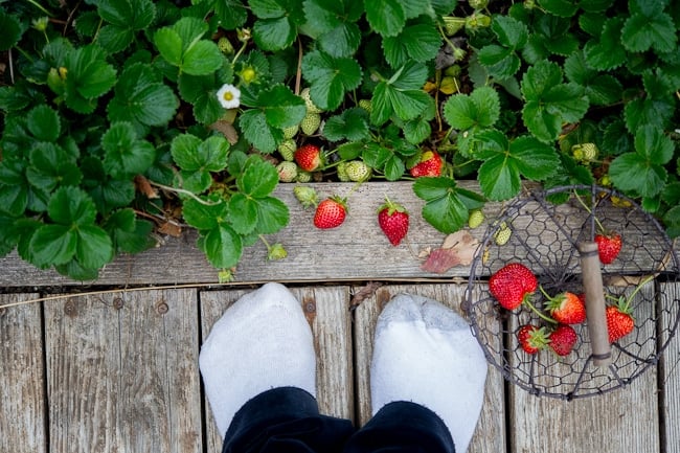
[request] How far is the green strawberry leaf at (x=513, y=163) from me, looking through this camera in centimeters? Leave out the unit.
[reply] 97.9
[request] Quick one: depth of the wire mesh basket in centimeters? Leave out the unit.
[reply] 105.2
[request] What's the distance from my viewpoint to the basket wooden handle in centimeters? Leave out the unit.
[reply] 96.4
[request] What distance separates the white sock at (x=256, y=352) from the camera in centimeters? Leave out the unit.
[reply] 112.0
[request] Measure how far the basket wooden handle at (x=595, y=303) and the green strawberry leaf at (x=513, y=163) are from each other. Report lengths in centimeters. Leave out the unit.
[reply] 14.9
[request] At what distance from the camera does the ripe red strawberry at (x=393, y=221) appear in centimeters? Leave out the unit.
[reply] 102.1
